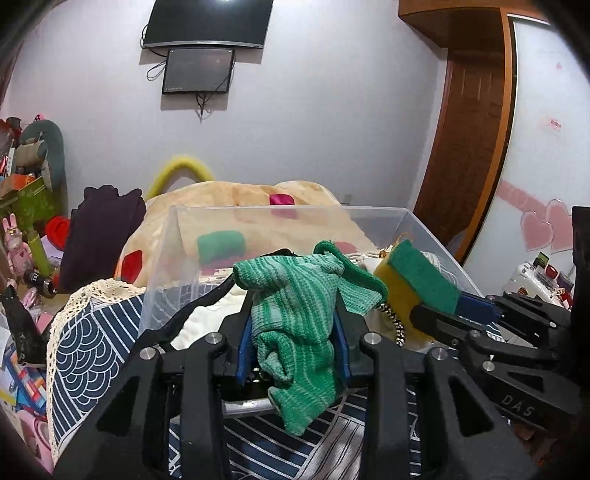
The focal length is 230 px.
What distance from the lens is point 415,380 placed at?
62 mm

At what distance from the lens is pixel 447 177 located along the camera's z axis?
5.589 feet

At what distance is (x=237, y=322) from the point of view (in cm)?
8.7

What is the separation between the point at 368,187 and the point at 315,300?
6.553ft

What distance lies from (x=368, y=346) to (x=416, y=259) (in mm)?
93

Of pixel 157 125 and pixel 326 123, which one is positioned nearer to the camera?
pixel 157 125

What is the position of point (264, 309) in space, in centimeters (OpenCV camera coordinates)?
(-1.3, 2.9, 9.0)

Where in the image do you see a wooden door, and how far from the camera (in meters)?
(468,147), 1.419 meters

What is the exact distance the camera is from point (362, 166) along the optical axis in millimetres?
1776

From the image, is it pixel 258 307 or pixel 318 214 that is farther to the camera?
pixel 318 214

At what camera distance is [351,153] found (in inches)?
65.72

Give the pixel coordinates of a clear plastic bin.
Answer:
(162, 254)

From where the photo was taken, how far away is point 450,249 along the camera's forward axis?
5.030ft

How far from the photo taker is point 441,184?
1.776 meters

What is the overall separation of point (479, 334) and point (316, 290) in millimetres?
93

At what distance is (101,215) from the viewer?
47.3 cm

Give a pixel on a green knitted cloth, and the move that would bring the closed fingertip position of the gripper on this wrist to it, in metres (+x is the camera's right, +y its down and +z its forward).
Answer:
(295, 314), offset (0.000, -0.005, -0.044)

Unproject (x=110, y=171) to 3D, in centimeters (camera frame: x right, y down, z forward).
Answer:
(-119.1, -43.1, 105.1)

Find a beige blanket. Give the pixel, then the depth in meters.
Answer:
(240, 199), 0.663 meters

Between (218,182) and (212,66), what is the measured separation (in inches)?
33.84

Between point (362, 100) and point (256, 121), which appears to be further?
point (362, 100)
